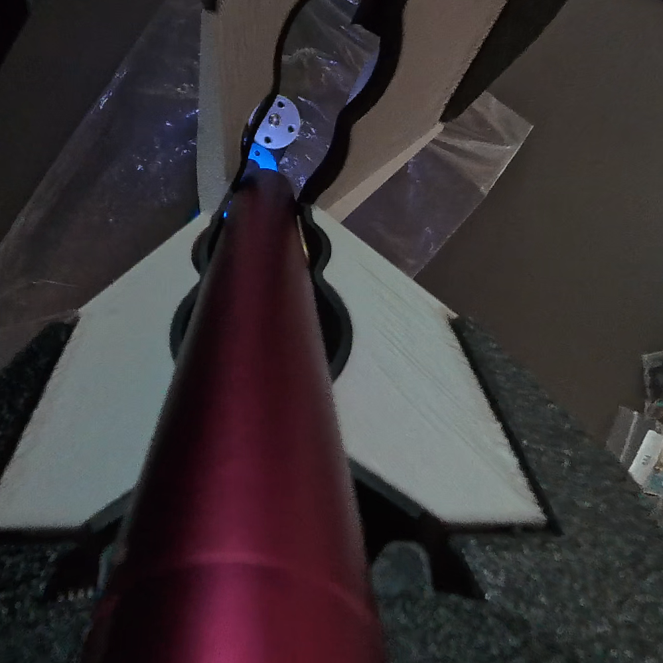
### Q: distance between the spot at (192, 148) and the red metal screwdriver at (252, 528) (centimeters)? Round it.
22 centimeters

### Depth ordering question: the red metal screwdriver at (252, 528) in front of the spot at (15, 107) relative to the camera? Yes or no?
yes

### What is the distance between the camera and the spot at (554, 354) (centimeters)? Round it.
31 centimeters

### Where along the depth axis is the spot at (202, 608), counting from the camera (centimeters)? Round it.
4 centimeters

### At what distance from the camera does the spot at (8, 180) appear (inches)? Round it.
9 inches

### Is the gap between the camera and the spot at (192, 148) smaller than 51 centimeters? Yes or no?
yes

